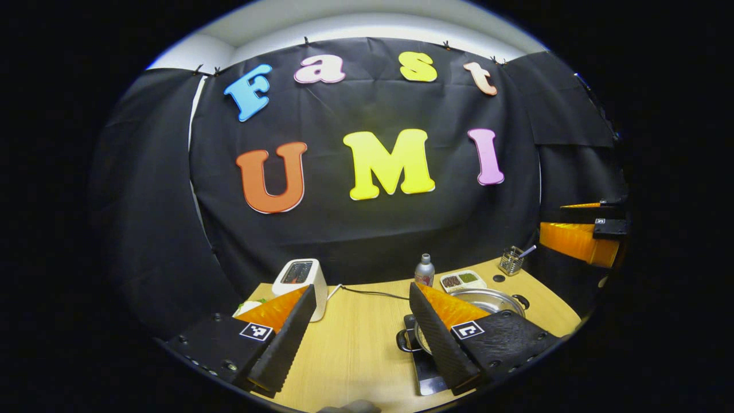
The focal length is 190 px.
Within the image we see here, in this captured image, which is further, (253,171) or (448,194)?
(448,194)

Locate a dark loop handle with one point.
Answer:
(403, 341)

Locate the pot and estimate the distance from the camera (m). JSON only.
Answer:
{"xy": [493, 299], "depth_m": 0.363}

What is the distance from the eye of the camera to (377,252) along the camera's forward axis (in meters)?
0.76

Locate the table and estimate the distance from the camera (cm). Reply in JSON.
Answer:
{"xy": [355, 338], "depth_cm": 39.2}

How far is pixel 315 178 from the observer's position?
67.6 cm

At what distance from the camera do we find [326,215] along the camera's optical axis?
2.319ft

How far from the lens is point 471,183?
719 mm

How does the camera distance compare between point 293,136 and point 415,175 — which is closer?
point 293,136

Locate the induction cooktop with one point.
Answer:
[429,376]

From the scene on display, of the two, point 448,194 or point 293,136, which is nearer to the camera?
point 293,136

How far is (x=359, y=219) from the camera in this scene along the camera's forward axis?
73.1 cm

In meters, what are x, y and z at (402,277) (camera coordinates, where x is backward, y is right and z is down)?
(-0.797, 0.172, 0.371)

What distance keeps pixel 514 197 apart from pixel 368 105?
2.912 ft

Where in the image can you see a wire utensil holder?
(510, 261)

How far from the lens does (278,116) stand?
605mm

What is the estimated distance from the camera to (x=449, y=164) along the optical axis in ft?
2.33

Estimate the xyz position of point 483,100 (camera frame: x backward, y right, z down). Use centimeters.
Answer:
(-64.9, 61.5, -64.6)

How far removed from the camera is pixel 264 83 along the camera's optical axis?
55.2cm

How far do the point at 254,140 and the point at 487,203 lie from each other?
1.09m

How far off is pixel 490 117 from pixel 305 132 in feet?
2.93

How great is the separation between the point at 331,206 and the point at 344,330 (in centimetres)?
50.6
